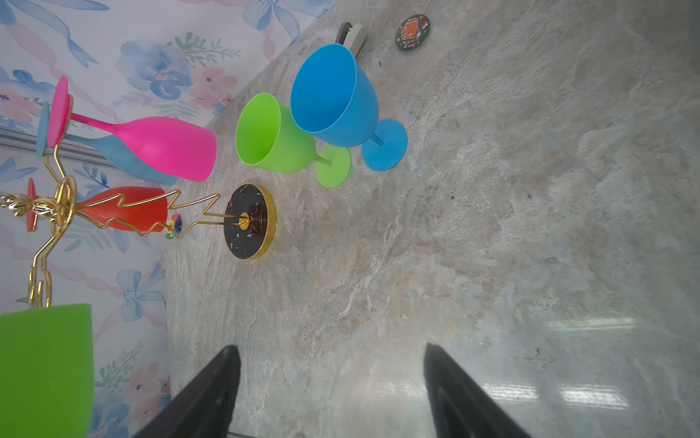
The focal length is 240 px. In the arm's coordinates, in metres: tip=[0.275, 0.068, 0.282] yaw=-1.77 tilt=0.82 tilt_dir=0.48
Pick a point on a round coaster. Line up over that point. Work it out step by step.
Round coaster: pixel (414, 29)
Going straight down, the gripper lands at: (446, 285)
Error right in the picture ≈ -0.018 m
Error up in the picture ≈ 0.345 m
Picture right, in the arm's axes = (cos(yaw), sin(yaw)) = (cos(-1.77), sin(-1.77)) = (-0.198, -0.980)
Picture up, in the arm's axes = (-sin(yaw), cos(yaw)) = (0.980, -0.198)
Move = error right × picture right + error up × picture up = -0.018 × (-0.198, -0.980) + 0.345 × (0.980, -0.198) = (0.342, -0.051) m
Goal = tip + move = (0.275, 0.068) + (0.342, -0.051) = (0.617, 0.017) m
Length of the move = √(0.342² + (-0.051)²) = 0.346 m
Lined up already (within 0.02 m)? 0.346 ≥ 0.02, so no
